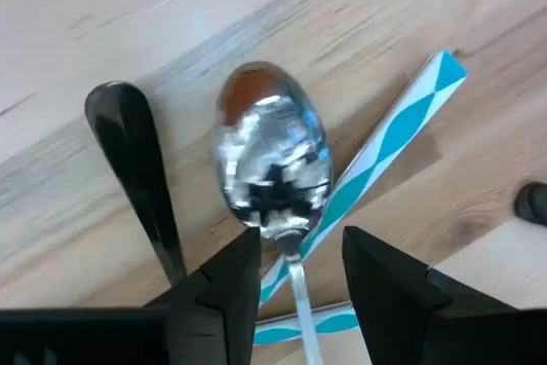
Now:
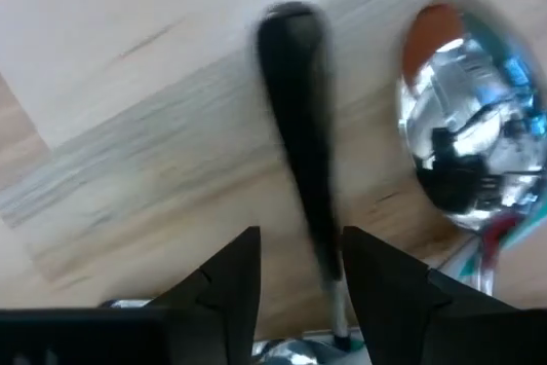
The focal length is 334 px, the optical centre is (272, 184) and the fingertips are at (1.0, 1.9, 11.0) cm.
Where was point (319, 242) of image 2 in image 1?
[176, 264]
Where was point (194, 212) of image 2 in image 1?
[59, 252]
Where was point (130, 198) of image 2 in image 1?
out of view
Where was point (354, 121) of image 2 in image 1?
[188, 163]
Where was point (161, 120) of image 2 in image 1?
[21, 177]
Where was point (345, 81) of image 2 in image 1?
[176, 131]
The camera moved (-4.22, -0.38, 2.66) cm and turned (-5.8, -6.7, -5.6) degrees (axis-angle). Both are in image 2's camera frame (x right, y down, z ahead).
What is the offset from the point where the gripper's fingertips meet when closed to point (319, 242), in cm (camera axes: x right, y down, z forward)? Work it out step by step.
Match in image 1: (176, 264)
Lens distortion: small
With the camera's turn undone = (176, 264) rotated by (5.8, 6.7, 5.6) degrees = (213, 220)
Parallax in x = 213 - 319 = -106 px
Pixels from centre = 213 - 272 = -59 px
Depth = (focal length * move right - pixels from centre * move ahead) / parallax = (334 * (-4.22) - (-59) * 2.66) / (-106) = (-1409.48 - (-156.94)) / (-106) = -1252.54 / (-106) = 11.8 cm
Right of the camera = (x - centre x) * depth / focal length = (319 - 272) * 11.8 / 334 = 1.7 cm
Down from the camera = (y - centre y) * depth / focal length = (242 - 184) * 11.8 / 334 = 2.0 cm
Offset = (right, down, depth) - fingertips = (1.7, 2.0, 11.8) - (1.0, 1.9, 11.0) = (0.7, 0.1, 0.8) cm
Is that point where the fingertips would close? maybe
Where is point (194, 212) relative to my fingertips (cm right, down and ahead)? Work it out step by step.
Match in image 1: (59, 252)
Lens distortion: small
With the camera's turn undone = (59, 252) rotated by (5.8, 6.7, 5.6) degrees = (109, 197)
Parallax in x = 109 - 194 = -85 px
Pixels from centre = 109 - 272 = -163 px
Depth = (focal length * move right - pixels from centre * move ahead) / parallax = (334 * (-4.22) - (-163) * 2.66) / (-85) = (-1409.48 - (-433.58)) / (-85) = -975.9 / (-85) = 11.5 cm
Right of the camera = (x - centre x) * depth / focal length = (194 - 272) * 11.5 / 334 = -2.7 cm
Down from the camera = (y - centre y) * depth / focal length = (212 - 184) * 11.5 / 334 = 1.0 cm
Offset = (right, down, depth) - fingertips = (-2.7, 1.0, 11.5) - (1.0, 1.9, 11.0) = (-3.7, -0.9, 0.5) cm
Is that point where the fingertips would close? maybe
